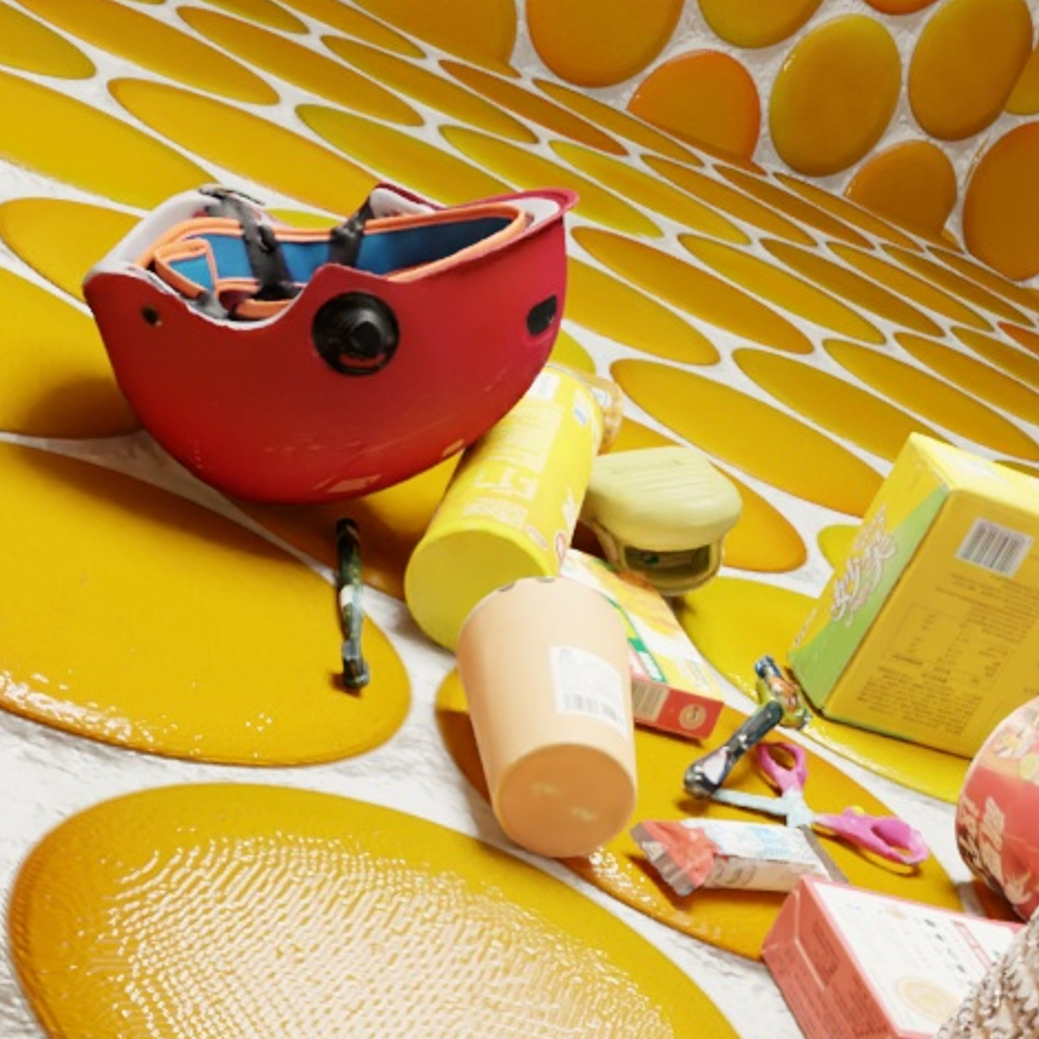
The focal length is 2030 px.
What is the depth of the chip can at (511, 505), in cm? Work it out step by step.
Edges: (585, 377), (441, 647)
Actual size across the line of sight ≈ 15.8 cm
Size in pixels = √((585 − 441)² + (647 − 377)²) = 306 px
Depth = focal length × actual size ÷ size in pixels = 2030 × 15.8 ÷ 306 = 104.8 cm
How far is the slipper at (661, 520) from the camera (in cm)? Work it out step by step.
Edges: (581, 516), (740, 516)
Actual size across the line of sight ≈ 9.2 cm
Size in pixels = 740 − 581 = 159 px
Depth = focal length × actual size ÷ size in pixels = 2030 × 9.2 ÷ 159 = 117.5 cm
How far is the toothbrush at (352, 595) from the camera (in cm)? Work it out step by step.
Edges: (348, 518), (355, 693)
Actual size across the line of sight ≈ 8.3 cm
Size in pixels = √((355 − 348)² + (693 − 518)²) = 175 px
Depth = focal length × actual size ÷ size in pixels = 2030 × 8.3 ÷ 175 = 96.3 cm
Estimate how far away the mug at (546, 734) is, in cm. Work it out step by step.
Edges: (521, 579), (590, 855)
Actual size across the line of sight ≈ 12.2 cm
Size in pixels = √((590 − 521)² + (855 − 579)²) = 284 px
Depth = focal length × actual size ÷ size in pixels = 2030 × 12.2 ÷ 284 = 87.2 cm
